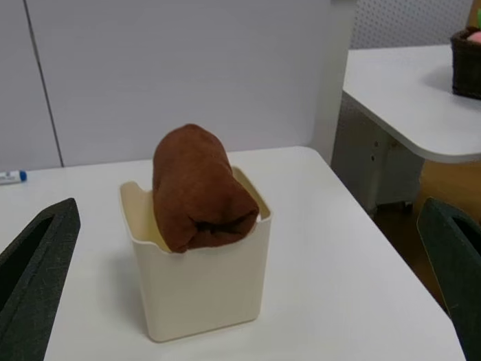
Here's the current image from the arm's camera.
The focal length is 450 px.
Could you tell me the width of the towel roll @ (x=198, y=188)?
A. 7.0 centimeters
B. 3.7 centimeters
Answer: A
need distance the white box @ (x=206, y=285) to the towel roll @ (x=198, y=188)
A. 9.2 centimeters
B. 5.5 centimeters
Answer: A
